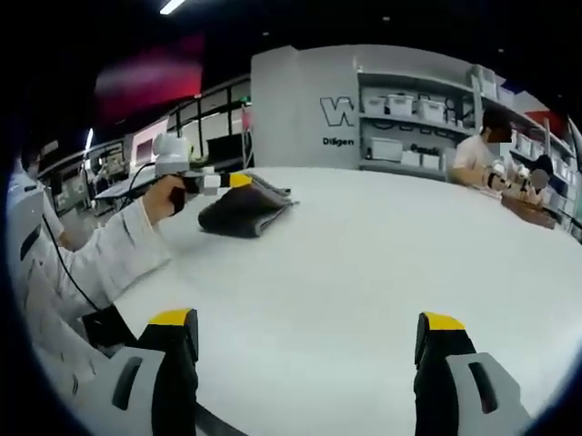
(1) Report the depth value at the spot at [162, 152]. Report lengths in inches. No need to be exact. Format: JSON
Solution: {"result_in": 9}
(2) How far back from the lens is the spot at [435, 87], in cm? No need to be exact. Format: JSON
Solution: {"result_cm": 152}
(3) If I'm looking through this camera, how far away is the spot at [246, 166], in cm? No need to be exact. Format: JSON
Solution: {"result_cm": 294}
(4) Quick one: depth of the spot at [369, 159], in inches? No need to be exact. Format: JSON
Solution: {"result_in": 86}
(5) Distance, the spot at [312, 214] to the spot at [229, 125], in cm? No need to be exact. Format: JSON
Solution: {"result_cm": 406}
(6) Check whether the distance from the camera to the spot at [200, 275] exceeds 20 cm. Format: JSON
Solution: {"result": true}
